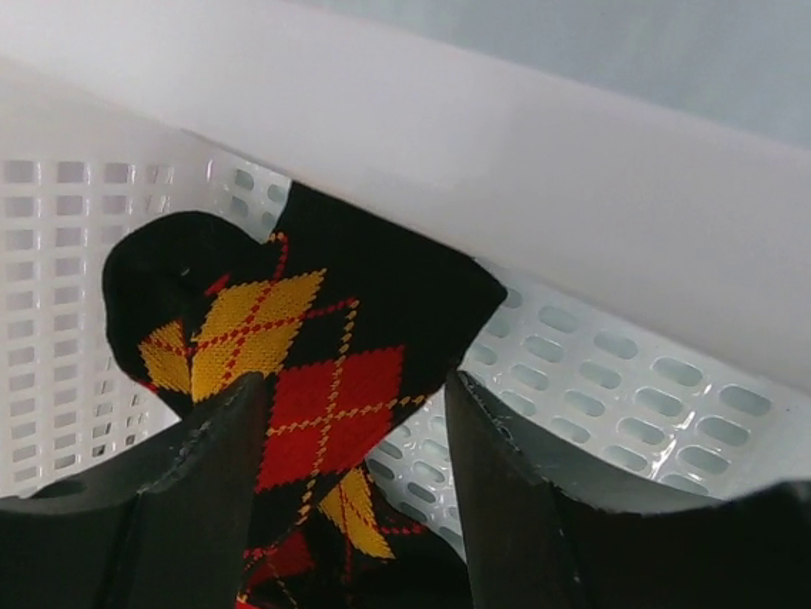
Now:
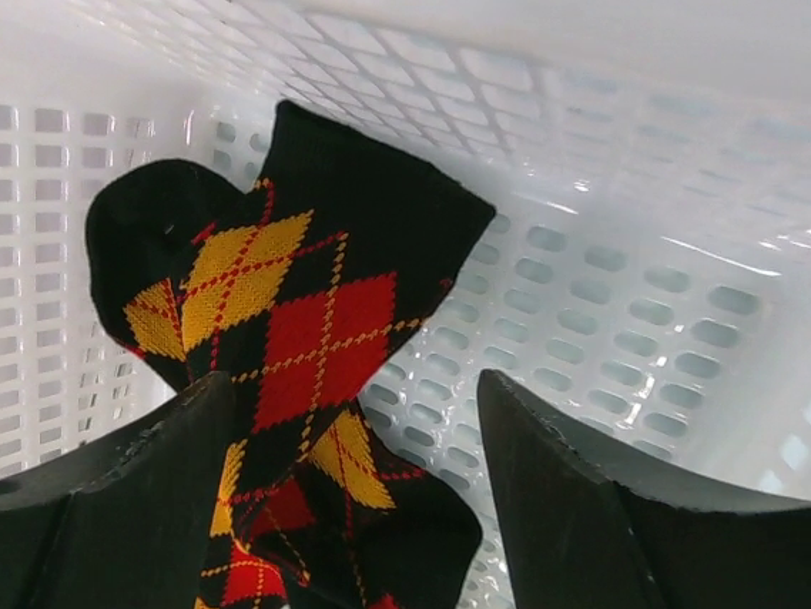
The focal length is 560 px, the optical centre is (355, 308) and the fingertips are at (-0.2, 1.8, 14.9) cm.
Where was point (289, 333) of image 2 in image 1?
[295, 397]
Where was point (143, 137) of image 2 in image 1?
[162, 183]
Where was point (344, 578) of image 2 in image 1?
out of view
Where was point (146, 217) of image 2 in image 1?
[162, 263]
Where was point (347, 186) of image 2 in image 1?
[359, 250]
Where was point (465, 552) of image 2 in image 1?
out of view
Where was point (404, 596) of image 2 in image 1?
out of view
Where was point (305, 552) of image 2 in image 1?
[302, 600]
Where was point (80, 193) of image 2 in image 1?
[99, 238]
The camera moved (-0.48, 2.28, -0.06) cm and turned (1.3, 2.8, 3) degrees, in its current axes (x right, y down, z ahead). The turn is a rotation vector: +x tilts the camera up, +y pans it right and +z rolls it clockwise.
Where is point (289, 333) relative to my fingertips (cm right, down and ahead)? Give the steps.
Match in image 1: (295, 397)
Lens distortion: small
With the camera's turn undone = (295, 397) rotated by (-1.3, -2.8, -3) degrees = (272, 414)
Disparity in y = 414 - 333 = 81 px
Pixels from centre = 414 - 308 = 106 px
Depth = (focal length · move down - pixels from centre · move ahead) / disparity = (560 · 2.28 - 106 · (-0.06)) / 81 = (1276.8 - (-6.36)) / 81 = 1283.16 / 81 = 15.8 cm
Right of the camera = (x - centre x) · depth / focal length = (289 - 355) · 15.8 / 560 = -1.9 cm
Down from the camera = (y - centre y) · depth / focal length = (333 - 308) · 15.8 / 560 = 0.7 cm
From the fingertips = (right, down, depth) - fingertips = (-1.9, 0.7, 15.8) - (-0.2, 1.8, 14.9) = (-1.7, -1.1, 0.9) cm
Between the fingers? maybe
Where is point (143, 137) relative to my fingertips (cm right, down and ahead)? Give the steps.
Match in image 1: (162, 183)
Lens distortion: small
With the camera's turn undone = (162, 183) rotated by (-1.3, -2.8, -3) degrees = (126, 205)
Disparity in y = 205 - 137 = 68 px
Pixels from centre = 205 - 308 = -103 px
Depth = (focal length · move down - pixels from centre · move ahead) / disparity = (560 · 2.28 - (-103) · (-0.06)) / 68 = (1276.8 - 6.18) / 68 = 1270.62 / 68 = 18.7 cm
Right of the camera = (x - centre x) · depth / focal length = (143 - 355) · 18.7 / 560 = -7.1 cm
Down from the camera = (y - centre y) · depth / focal length = (137 - 308) · 18.7 / 560 = -5.7 cm
From the fingertips = (right, down, depth) - fingertips = (-7.1, -5.7, 18.7) - (-0.2, 1.8, 14.9) = (-6.9, -7.5, 3.8) cm
Between the fingers? no
